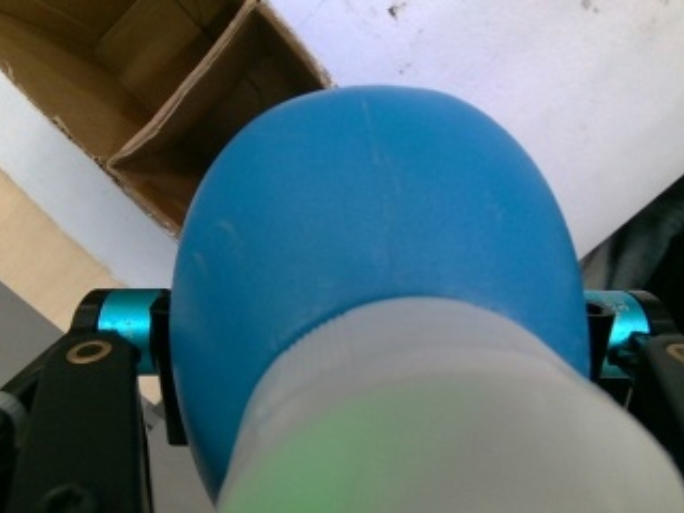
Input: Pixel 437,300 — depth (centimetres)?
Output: 7.9 centimetres.
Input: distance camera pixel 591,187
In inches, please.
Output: 15.4 inches.
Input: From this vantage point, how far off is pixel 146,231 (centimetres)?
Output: 37.8 centimetres.
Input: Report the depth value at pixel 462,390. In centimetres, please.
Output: 5.7 centimetres.
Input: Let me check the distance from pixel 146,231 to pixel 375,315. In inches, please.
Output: 13.7 inches.
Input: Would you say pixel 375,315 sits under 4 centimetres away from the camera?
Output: No.
